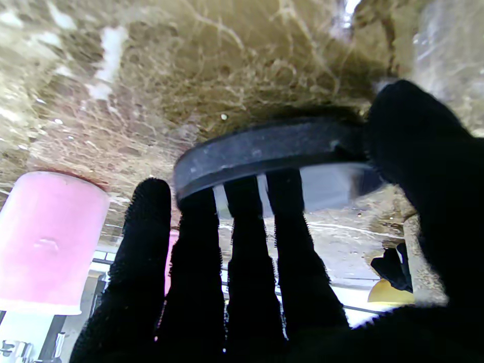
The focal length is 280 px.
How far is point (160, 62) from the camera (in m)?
0.092
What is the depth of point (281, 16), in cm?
7.4
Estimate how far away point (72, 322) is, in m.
0.510
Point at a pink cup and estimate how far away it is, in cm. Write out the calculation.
Position in the image: (30, 240)
Opposite edges: (13, 311), (51, 171)
Apparent span = √((51 - 13)² + (311 - 171)²) = 145 px
Real span ≈ 8.0 cm
Distance from the camera = focal length · real span / apparent span = 280 · 8.0 / 145 = 15.4 cm
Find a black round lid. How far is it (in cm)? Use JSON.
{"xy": [266, 147], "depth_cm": 8.3}
